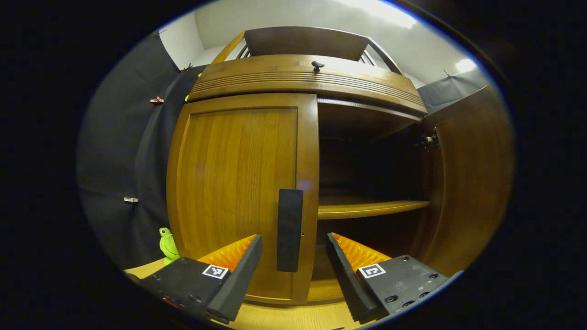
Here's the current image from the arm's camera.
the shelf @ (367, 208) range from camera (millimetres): 262
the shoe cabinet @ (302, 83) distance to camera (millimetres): 233
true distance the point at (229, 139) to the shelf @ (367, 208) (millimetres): 300
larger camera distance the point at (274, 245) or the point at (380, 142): point at (380, 142)
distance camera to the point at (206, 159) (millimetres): 217
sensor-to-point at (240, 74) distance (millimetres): 243
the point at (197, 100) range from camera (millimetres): 237
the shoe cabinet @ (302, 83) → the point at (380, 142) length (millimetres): 386
